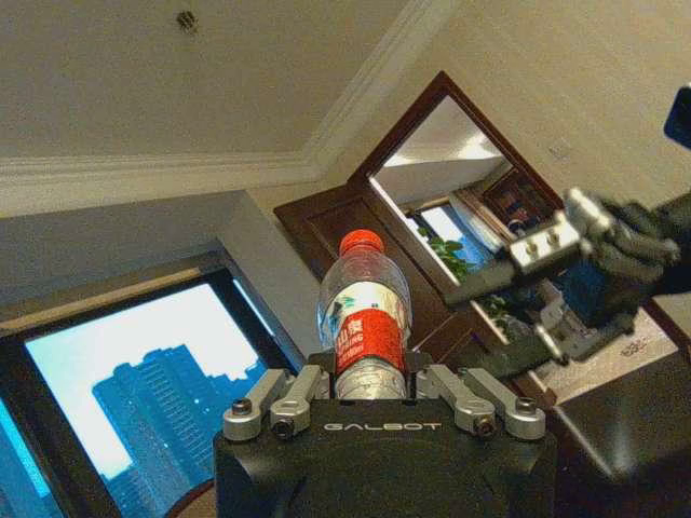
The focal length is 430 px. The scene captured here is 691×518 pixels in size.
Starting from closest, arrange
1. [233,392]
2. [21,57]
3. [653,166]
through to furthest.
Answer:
[21,57] < [653,166] < [233,392]

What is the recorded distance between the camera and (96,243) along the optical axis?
6.217 ft

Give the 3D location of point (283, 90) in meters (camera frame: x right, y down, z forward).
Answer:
(-0.315, -0.857, 2.096)

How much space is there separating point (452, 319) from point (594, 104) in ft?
4.044

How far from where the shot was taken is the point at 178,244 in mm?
2396

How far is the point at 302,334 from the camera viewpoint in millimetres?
2360

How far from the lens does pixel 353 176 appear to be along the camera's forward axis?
2653 millimetres

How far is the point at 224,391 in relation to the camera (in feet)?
8.627

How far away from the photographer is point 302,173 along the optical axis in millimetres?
2725

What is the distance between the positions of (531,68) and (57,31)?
76.49 inches

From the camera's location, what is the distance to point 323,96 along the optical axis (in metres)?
2.367

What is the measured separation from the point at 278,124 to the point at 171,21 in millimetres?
935

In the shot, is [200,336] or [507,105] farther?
[200,336]

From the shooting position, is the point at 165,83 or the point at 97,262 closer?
the point at 165,83

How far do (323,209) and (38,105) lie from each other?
1314 millimetres

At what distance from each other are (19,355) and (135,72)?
59.73 inches

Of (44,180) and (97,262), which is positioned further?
(97,262)

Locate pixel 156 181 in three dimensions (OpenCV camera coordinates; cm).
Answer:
(-85.4, -36.5, 189.4)

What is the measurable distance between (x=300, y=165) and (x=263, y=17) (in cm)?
114.4

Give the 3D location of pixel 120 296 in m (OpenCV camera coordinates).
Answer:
(-1.352, 0.195, 2.524)

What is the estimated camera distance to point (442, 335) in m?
2.241

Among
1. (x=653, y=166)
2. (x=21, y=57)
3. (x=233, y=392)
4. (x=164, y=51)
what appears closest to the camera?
(x=21, y=57)

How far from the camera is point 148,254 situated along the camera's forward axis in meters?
2.278
